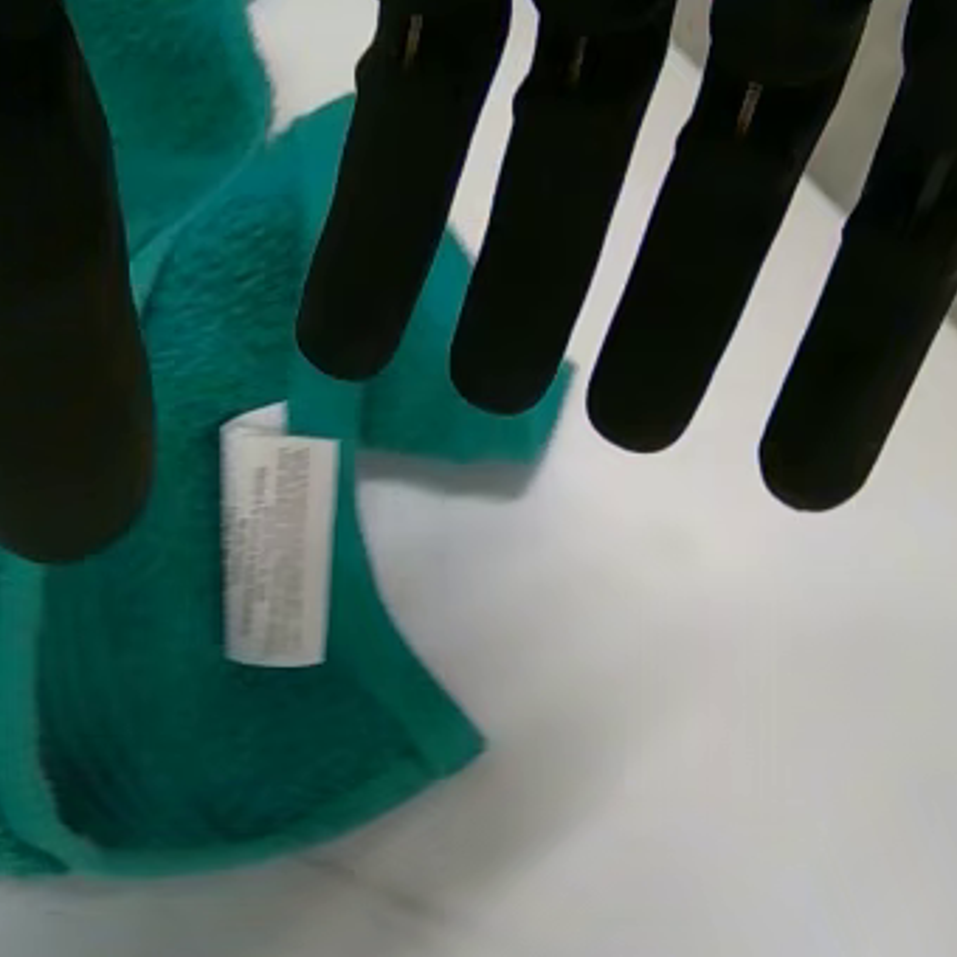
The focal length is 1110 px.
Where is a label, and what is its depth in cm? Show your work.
Position in the image: (280, 482)
Opposite edges: (223, 536), (330, 536)
Apparent size = 330 - 223 = 107 px
Actual size ~ 2.1 cm
Distance = focal length * actual size / apparent size = 1110 * 2.1 / 107 = 21.8 cm
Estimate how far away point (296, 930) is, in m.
0.203
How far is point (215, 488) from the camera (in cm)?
22.4
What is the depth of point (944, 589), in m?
0.390
